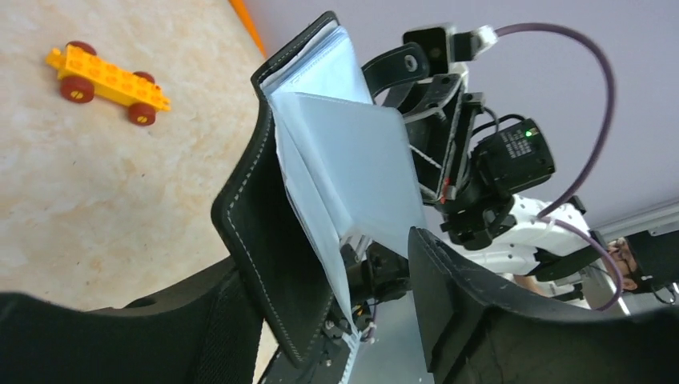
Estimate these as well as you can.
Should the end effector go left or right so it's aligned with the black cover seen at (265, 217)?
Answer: Should be left.
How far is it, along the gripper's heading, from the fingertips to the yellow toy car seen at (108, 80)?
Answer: Still 23.9 cm.
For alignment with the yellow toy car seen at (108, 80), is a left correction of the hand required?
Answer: Yes.
